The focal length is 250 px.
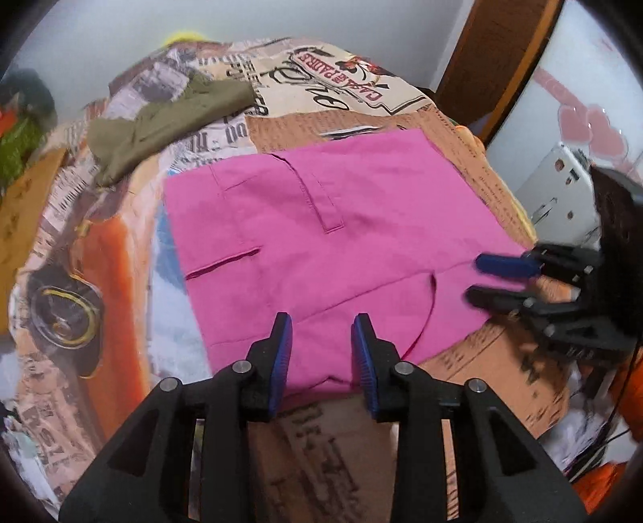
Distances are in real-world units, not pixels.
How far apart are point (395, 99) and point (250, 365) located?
0.538m

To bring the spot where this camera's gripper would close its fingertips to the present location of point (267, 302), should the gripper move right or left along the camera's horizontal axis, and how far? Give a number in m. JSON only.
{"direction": "left", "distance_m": 0.030}

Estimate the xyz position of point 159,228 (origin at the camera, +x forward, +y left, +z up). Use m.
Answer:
(0.172, 0.136, 0.026)

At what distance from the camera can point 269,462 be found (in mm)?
88

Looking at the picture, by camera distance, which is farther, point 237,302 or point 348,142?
point 348,142

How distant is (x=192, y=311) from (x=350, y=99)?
0.449m

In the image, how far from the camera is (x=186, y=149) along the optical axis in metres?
0.273

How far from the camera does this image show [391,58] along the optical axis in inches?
57.12

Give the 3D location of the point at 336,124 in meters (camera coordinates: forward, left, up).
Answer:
(0.349, -0.022, 0.212)

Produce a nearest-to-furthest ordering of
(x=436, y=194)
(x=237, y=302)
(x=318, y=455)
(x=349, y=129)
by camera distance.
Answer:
(x=318, y=455), (x=237, y=302), (x=436, y=194), (x=349, y=129)

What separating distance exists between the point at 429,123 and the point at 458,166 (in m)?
0.125

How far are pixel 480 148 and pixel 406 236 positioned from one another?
453 millimetres

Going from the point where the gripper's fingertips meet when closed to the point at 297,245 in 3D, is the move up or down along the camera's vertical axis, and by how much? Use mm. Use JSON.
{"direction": "up", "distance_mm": 43}

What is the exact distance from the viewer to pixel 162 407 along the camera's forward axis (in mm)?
53

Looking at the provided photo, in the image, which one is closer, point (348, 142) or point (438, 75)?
point (348, 142)

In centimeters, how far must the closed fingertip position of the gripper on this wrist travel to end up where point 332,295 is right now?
1.7

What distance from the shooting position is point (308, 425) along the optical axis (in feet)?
0.330

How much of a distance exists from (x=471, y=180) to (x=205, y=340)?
1.415 feet

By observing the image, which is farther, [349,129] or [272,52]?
[272,52]

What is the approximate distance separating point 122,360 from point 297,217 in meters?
0.182

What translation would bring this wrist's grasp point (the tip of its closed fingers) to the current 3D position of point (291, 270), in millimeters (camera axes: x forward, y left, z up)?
(12, 18, 28)

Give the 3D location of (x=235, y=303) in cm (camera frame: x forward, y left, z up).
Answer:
(12.7, 4.7, -2.4)

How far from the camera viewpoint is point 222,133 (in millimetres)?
296

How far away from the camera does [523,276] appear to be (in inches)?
6.06

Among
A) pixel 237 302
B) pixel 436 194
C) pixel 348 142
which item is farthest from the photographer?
pixel 348 142

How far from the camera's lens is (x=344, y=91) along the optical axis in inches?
16.70

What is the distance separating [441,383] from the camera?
0.072 metres
